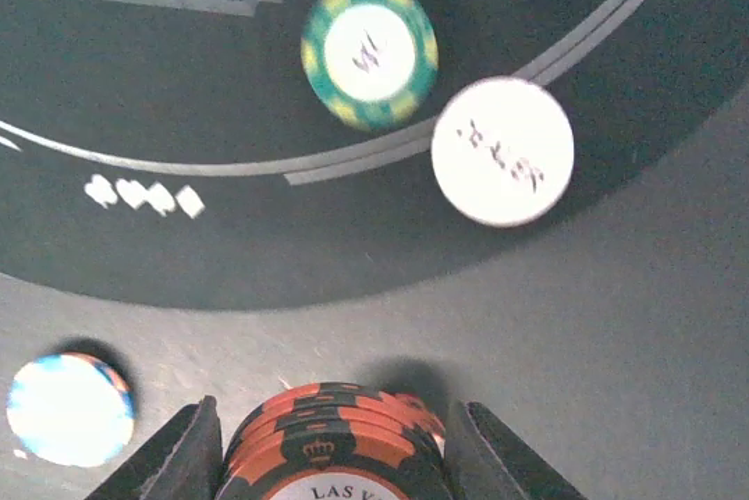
If the image is given a quarter turn counterclockwise, would the green chip located at (369, 52) end up above or below the white button located at (501, 151)?

below

In which direction, rightward or leftward from the camera, would a sideways sweep of the green chip located at (369, 52) bring it into contact with the white button located at (501, 151)?

rightward

